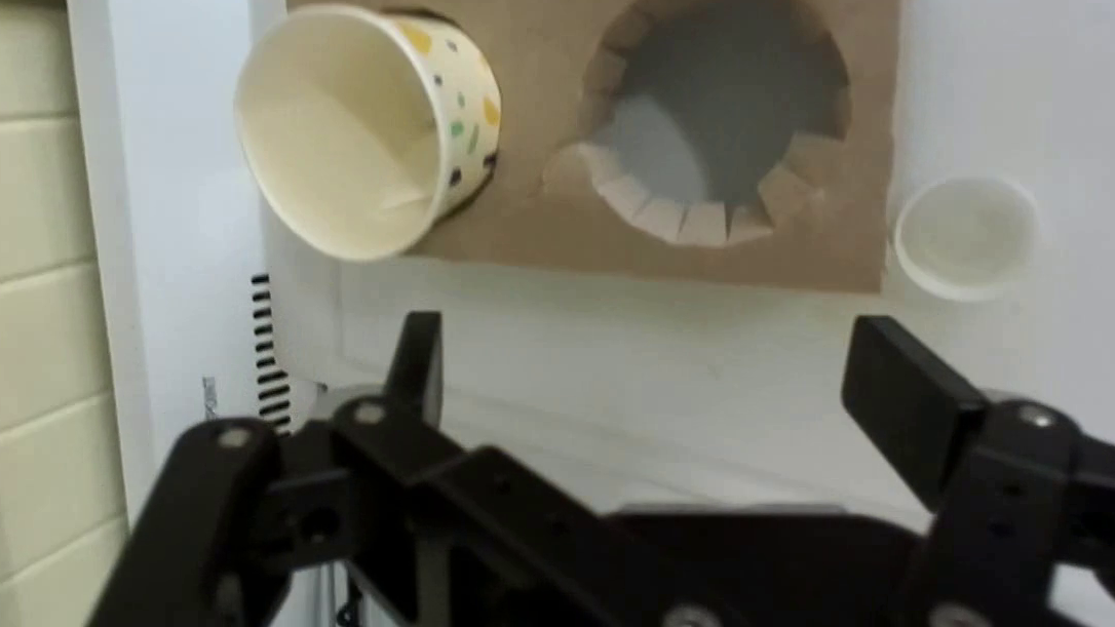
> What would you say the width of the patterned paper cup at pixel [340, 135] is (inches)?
3.7 in.
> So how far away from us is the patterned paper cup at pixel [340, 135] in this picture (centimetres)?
28.9 cm.
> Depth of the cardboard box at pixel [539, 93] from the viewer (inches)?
10.1 in.
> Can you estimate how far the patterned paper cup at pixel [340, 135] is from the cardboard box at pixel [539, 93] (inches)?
3.2 in.
